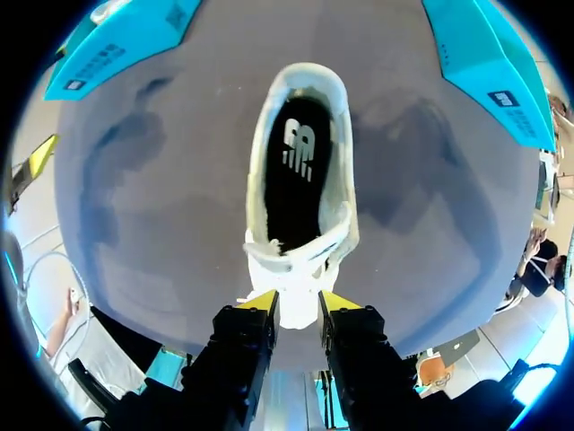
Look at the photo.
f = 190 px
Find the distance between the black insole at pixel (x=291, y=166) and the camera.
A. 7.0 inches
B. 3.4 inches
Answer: A
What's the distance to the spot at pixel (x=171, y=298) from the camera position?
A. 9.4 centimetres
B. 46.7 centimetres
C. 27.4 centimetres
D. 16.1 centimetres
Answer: C
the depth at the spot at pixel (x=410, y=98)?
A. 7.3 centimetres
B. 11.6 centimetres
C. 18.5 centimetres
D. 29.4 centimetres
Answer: C
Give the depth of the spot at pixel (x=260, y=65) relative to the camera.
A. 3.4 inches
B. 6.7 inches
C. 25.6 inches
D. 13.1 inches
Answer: B
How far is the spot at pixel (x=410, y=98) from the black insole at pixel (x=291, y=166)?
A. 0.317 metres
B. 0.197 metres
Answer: B
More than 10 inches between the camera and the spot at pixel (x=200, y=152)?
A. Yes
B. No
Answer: B
